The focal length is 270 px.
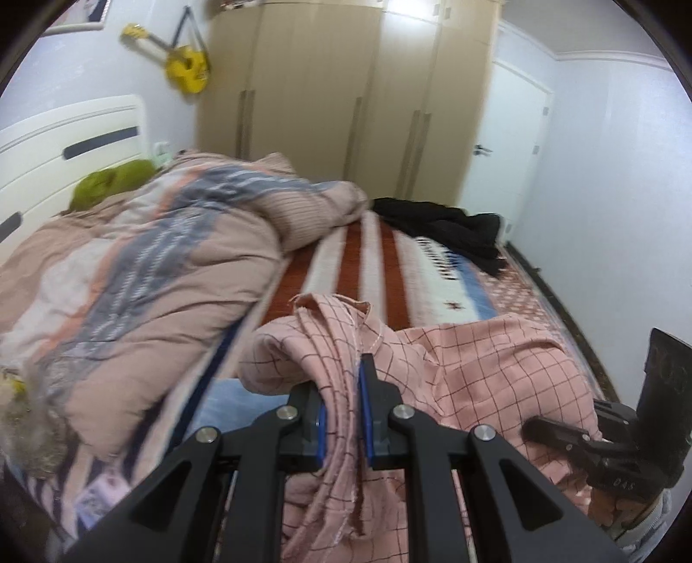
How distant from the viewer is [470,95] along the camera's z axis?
4.524ft

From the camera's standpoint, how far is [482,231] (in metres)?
0.923

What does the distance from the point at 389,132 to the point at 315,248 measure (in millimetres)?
1312

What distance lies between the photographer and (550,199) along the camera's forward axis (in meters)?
1.920

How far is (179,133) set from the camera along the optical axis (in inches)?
54.31

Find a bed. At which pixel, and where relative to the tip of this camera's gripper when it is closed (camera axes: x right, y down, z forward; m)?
(436, 269), offset (0.317, -0.113, 0.734)

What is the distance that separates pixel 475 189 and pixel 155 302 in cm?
282.5

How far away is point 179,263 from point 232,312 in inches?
6.21

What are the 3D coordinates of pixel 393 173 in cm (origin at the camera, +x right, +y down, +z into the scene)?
(37.2, -87.6, 181.1)

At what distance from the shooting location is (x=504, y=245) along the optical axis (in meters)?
2.712

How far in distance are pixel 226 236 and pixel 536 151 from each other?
120.96 inches

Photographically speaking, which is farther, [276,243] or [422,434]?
[276,243]

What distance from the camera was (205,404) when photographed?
381mm

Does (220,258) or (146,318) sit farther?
(220,258)

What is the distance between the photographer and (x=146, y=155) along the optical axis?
0.978 metres

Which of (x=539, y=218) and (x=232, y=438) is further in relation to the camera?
(x=539, y=218)

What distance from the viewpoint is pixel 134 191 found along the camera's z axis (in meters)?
0.563

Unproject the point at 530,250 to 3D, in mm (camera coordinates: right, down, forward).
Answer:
(1956, -435, 2263)
